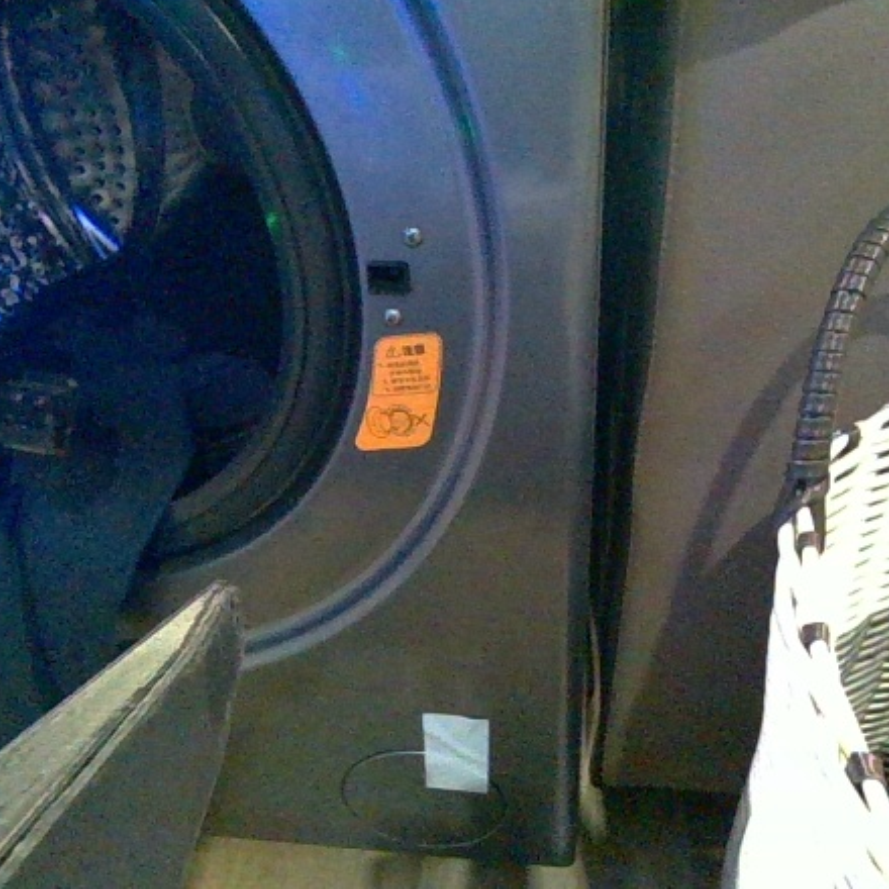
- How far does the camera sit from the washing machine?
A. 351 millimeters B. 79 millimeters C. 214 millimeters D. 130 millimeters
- A. 351 millimeters
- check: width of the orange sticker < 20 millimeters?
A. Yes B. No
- B. No
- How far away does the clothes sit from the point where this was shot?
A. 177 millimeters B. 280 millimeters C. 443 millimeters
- C. 443 millimeters
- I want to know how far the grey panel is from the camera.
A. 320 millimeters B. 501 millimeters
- A. 320 millimeters
